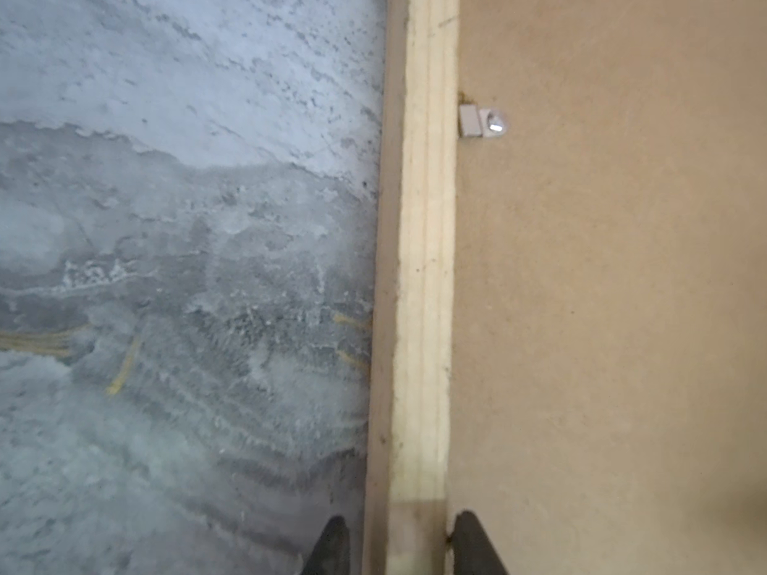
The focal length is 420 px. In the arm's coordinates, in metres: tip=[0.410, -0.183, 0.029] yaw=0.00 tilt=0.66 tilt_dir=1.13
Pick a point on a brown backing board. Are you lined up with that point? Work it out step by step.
Brown backing board: pixel (728, 383)
Spot straight below the gripper: (397, 542)
Offset right in the image ≈ 0.114 m
Offset up in the image ≈ 0.030 m
Image right, in the arm's axes = (cos(yaw), sin(yaw)) = (cos(0.00), sin(0.00)) = (1.000, 0.000)
Image up, in the arm's axes = (-sin(yaw), cos(yaw)) = (0.000, 1.000)
Move = offset right * image right + offset up * image up = 0.114 * (1.000, 0.000) + 0.030 * (0.000, 1.000) = (0.114, 0.030) m
Goal = tip + move = (0.410, -0.183) + (0.114, 0.030) = (0.524, -0.153) m
Length of the move = sqrt(0.114^2 + 0.030^2) = 0.118 m
Lined up (within 0.02 m)? 0.118 >= 0.02, so no
